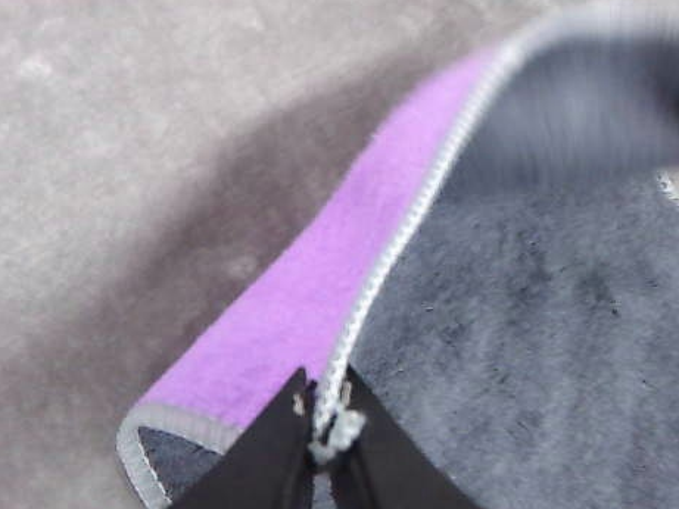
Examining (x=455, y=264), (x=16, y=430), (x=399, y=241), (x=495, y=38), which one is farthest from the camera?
(x=495, y=38)

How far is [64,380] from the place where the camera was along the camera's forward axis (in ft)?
0.595

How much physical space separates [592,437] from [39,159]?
0.198 m

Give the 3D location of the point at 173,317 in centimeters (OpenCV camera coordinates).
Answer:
(-4.9, 1.8, 19.7)

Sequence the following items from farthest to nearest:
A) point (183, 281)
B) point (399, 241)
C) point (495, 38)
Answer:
1. point (495, 38)
2. point (183, 281)
3. point (399, 241)

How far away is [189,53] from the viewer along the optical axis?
0.226 m

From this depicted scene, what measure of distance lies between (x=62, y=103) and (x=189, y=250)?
0.061 metres

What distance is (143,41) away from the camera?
0.221m

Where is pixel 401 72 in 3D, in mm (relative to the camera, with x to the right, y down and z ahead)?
(24, -70, 255)

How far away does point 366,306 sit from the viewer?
0.408 ft

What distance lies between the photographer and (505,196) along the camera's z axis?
0.817ft

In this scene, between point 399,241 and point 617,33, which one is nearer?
point 399,241

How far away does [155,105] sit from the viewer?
0.215 m

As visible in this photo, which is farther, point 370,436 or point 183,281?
point 183,281

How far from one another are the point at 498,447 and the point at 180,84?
0.514 ft

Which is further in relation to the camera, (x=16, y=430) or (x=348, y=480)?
(x=16, y=430)

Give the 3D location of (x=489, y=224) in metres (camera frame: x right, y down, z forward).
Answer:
(0.054, -0.011, 0.242)

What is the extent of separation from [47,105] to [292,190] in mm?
80

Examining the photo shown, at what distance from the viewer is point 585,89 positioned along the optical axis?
25.0 centimetres

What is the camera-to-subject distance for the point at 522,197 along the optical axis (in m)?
0.252

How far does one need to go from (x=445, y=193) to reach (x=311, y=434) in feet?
0.492

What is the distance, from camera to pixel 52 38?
21.0 centimetres

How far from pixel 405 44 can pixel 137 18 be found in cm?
10.1
